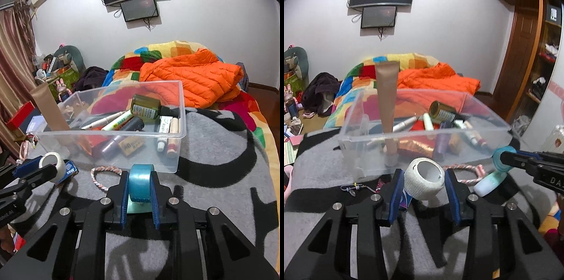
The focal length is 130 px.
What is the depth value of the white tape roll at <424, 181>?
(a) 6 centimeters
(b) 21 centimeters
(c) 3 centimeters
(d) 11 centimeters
(d)
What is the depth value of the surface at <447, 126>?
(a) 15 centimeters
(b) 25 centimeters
(b)
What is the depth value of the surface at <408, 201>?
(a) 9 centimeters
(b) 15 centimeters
(b)
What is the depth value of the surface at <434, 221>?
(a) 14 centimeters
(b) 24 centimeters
(a)
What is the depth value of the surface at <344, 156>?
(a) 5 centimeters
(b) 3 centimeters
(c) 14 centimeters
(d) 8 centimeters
(c)
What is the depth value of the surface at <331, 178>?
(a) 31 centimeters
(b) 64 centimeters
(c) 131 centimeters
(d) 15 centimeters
(d)
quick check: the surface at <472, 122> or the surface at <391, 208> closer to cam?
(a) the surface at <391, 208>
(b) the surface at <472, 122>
(a)
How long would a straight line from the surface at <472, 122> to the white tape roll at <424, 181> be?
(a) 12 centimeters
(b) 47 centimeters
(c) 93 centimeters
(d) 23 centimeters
(d)
